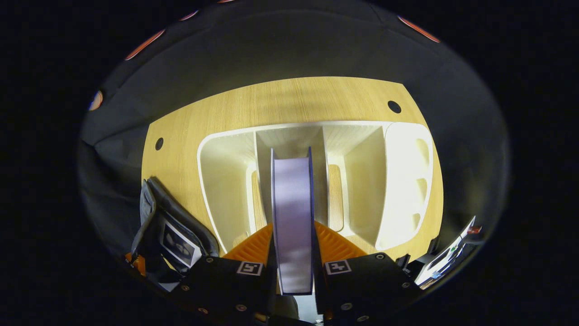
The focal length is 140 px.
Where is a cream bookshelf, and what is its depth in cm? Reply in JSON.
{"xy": [402, 181], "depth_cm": 15.1}
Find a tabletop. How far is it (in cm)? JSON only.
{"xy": [289, 99], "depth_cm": 35.0}
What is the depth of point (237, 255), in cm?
8.2
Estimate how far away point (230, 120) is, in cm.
35.7
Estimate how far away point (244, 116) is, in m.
0.354
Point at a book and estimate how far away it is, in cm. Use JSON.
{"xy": [293, 213], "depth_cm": 12.5}
